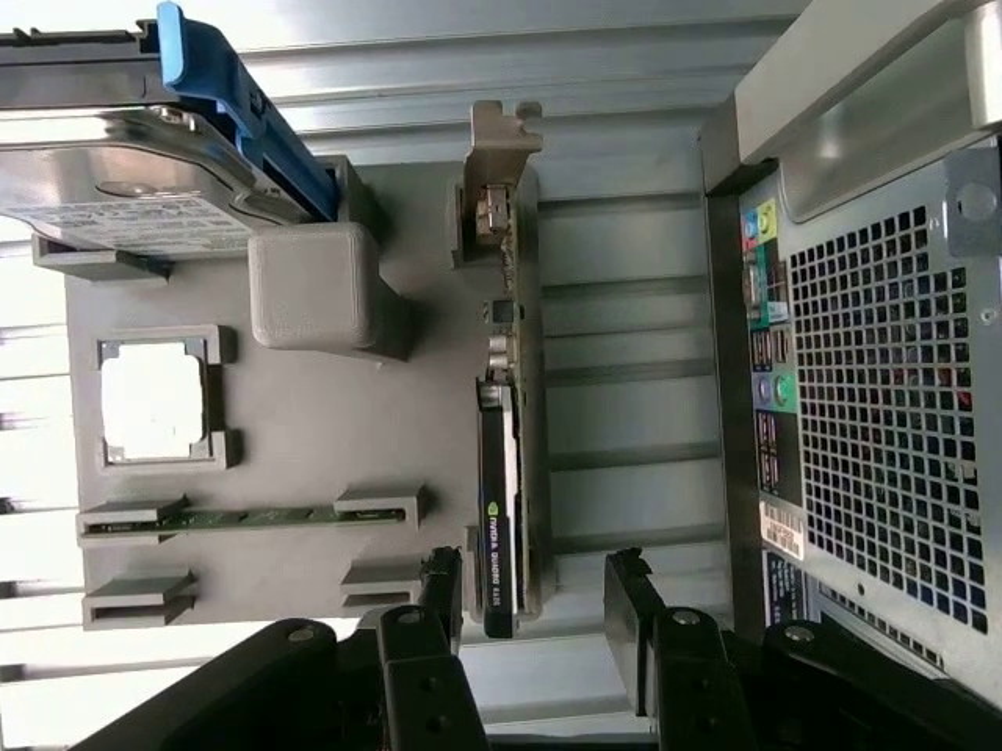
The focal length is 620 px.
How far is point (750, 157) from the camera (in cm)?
23.1
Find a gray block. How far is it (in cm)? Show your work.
Location: (321, 298)
Edge pixels: (331, 224), (331, 352)
Apparent span = 352 - 224 = 128 px
Physical span ≈ 3.0 cm
Distance from the camera = focal length · physical span / apparent span = 620 · 3.0 / 128 = 14.5 cm
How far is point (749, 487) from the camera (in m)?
0.275
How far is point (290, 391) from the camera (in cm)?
28.4
